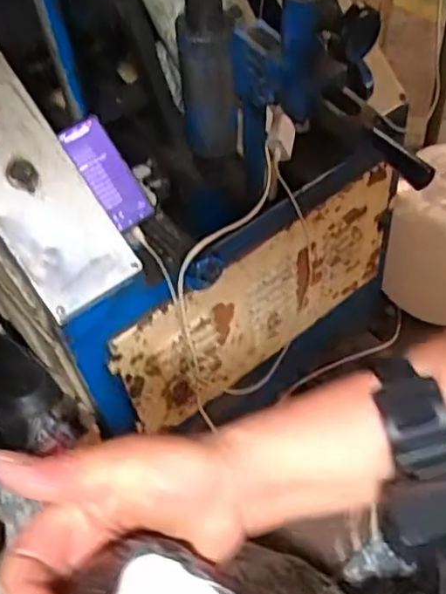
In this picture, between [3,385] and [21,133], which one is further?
[3,385]

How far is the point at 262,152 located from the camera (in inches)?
37.74

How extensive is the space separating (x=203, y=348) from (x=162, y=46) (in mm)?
455

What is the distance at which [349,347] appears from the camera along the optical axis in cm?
146.5

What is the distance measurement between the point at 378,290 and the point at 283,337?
0.41 meters

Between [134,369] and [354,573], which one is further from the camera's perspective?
[134,369]

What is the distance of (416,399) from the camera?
1.115 feet

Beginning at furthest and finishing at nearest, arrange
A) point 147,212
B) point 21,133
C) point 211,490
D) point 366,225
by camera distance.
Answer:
point 366,225 → point 147,212 → point 21,133 → point 211,490

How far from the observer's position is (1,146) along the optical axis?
79.3 cm

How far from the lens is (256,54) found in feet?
2.36

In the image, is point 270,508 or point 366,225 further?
point 366,225

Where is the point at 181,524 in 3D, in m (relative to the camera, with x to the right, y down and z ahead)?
(-0.019, 0.110, 0.318)

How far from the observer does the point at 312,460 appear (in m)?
0.34

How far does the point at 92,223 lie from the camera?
2.745ft

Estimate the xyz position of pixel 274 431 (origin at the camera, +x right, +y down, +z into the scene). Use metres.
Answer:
(0.028, 0.071, 0.344)

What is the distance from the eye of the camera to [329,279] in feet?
3.87

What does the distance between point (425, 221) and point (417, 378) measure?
3.503 ft

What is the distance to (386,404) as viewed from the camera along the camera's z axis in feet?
1.13

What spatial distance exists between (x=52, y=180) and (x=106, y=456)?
0.58 meters

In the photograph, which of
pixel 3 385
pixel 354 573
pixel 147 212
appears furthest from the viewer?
pixel 3 385

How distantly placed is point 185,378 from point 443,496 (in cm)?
74.0

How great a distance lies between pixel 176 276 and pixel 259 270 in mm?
172

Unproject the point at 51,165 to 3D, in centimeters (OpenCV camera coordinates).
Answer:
(-20.9, -16.3, 82.1)
